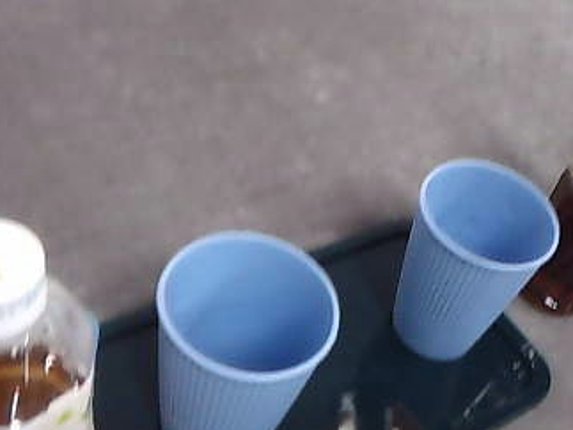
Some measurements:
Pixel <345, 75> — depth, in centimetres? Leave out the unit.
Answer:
71.8
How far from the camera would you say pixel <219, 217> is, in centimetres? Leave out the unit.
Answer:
56.6
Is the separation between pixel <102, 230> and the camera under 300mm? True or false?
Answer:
False
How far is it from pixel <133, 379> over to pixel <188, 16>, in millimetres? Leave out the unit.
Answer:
376
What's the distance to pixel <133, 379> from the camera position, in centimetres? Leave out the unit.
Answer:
46.0
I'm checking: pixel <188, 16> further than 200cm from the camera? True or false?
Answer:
False
